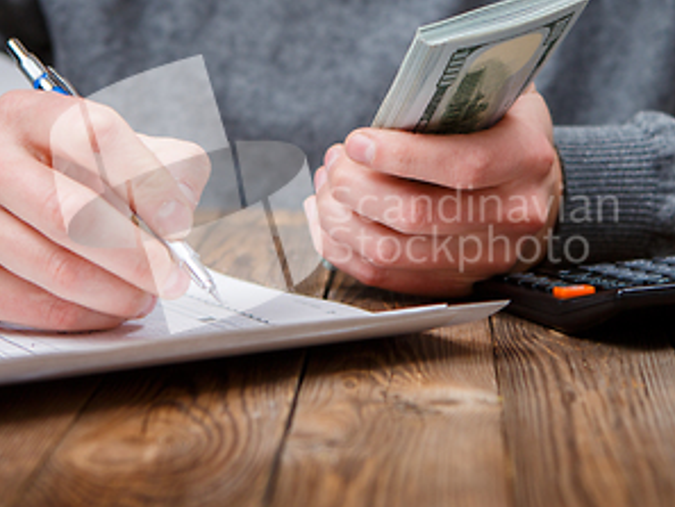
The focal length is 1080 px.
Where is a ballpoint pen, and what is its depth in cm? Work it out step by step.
Pixel: (64, 87)
Endpoints: (12, 39), (221, 303)
Span in pixels = √((221 − 12)² + (303 − 39)²) = 337 px
Actual span ≈ 15.0 cm
Distance = focal length × actual span ÷ span in pixels = 1080 × 15.0 ÷ 337 = 48.1 cm
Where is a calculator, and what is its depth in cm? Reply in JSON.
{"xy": [655, 292], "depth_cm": 42.9}
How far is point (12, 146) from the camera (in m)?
0.44
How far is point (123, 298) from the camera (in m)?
0.42
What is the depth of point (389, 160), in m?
0.46
